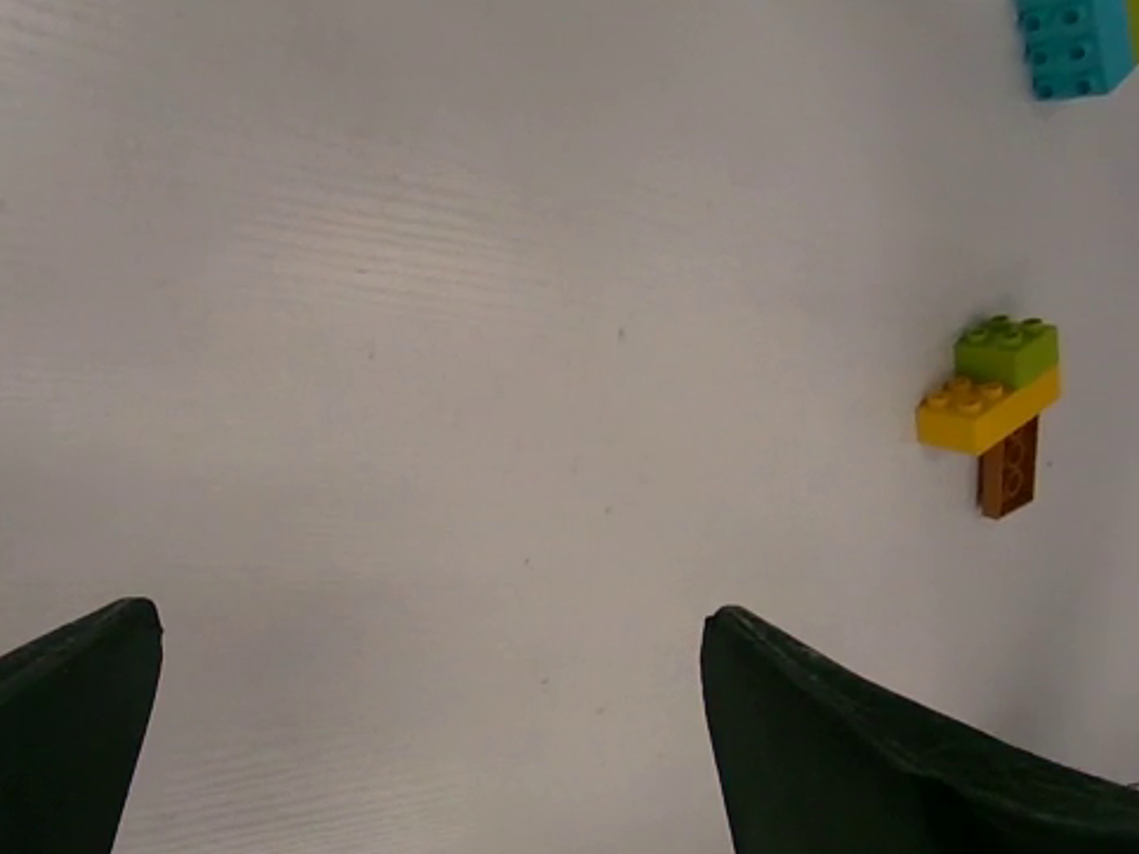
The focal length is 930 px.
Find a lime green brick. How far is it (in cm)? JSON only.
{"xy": [1003, 350], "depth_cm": 42.2}
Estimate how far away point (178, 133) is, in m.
0.252
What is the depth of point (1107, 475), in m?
0.542
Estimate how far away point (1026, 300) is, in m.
0.460
